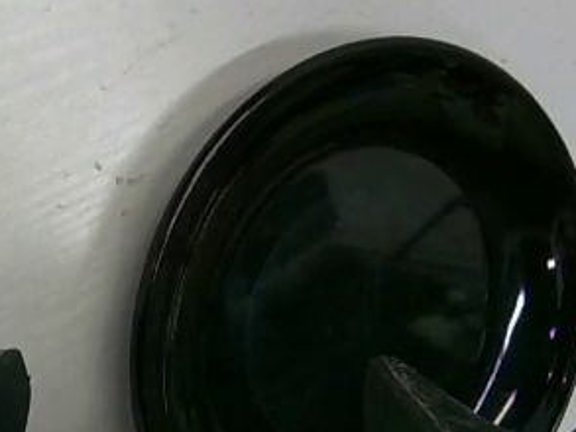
Using depth, how far is pixel [274, 69] from pixel [409, 73]?
3.4 cm
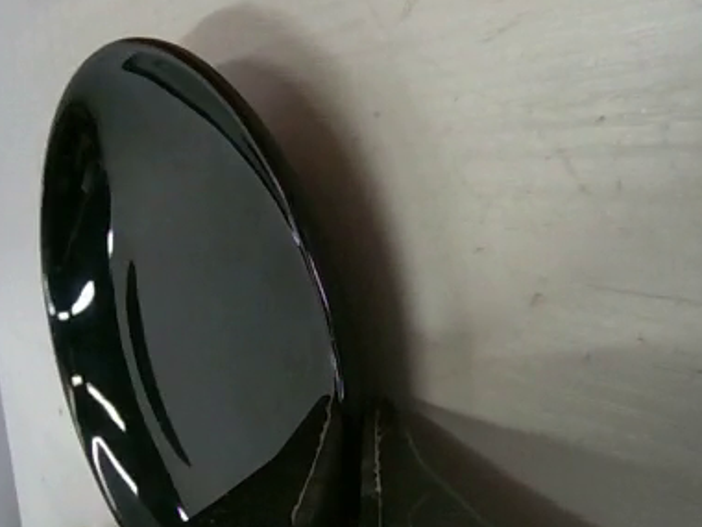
Using depth, how far is pixel [387, 8] from pixel [580, 122]?
5.0 cm
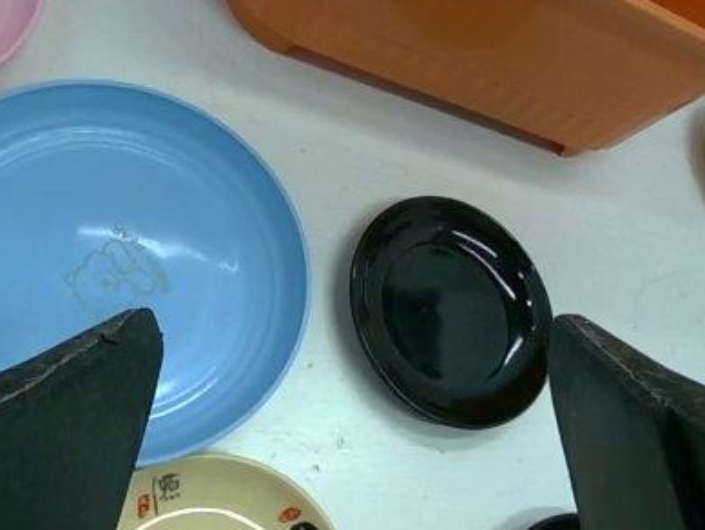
Using depth, how far is pixel [568, 86] from pixel [452, 407]?
22.6 cm
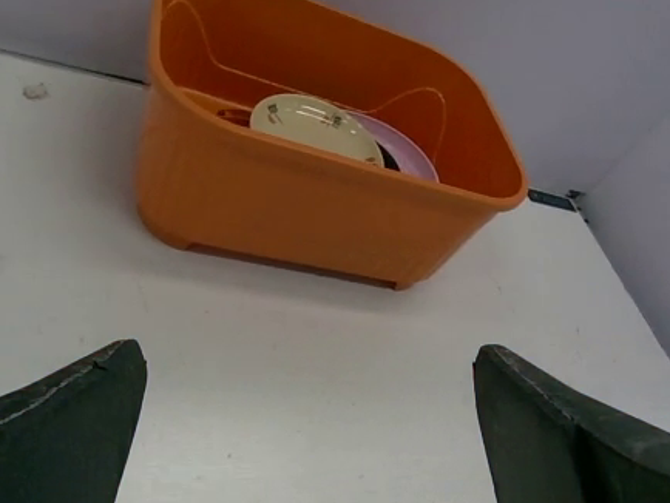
Using depth, how far is pixel [374, 79] from pixel [399, 62]?
3.5 cm
